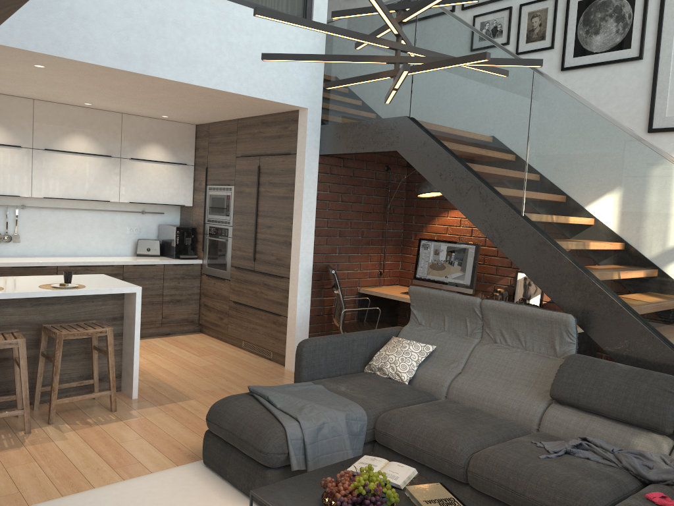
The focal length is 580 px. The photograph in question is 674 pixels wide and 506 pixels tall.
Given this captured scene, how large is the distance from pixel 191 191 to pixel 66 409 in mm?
3270

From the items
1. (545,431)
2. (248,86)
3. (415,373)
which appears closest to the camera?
(545,431)

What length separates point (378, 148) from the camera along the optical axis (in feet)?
15.7

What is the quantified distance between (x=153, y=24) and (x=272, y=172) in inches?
71.0

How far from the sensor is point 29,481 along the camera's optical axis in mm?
3048

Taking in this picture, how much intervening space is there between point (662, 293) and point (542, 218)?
0.84 m

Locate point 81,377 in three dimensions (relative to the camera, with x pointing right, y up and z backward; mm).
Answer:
(-1903, -923, -4344)

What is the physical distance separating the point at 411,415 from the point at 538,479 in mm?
806

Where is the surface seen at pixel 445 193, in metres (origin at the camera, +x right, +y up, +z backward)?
(0.80, 0.44, -4.26)

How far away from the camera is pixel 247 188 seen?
597 cm

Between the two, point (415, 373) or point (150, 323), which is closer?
point (415, 373)

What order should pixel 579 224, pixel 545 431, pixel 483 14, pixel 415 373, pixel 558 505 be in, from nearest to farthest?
pixel 558 505 → pixel 545 431 → pixel 579 224 → pixel 415 373 → pixel 483 14

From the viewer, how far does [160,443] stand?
3.63 meters

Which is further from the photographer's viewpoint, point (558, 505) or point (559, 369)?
point (559, 369)

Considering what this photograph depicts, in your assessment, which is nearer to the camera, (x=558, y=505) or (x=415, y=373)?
(x=558, y=505)

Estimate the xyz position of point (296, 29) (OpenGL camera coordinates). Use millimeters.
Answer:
(-351, 1936, -5057)

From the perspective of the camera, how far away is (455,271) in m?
5.46

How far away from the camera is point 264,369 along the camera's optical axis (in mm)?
5415

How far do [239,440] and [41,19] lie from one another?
2925 mm

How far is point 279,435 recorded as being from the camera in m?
2.88

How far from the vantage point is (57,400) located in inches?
151

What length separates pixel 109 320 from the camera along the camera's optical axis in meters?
4.44

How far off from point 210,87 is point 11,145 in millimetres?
2319
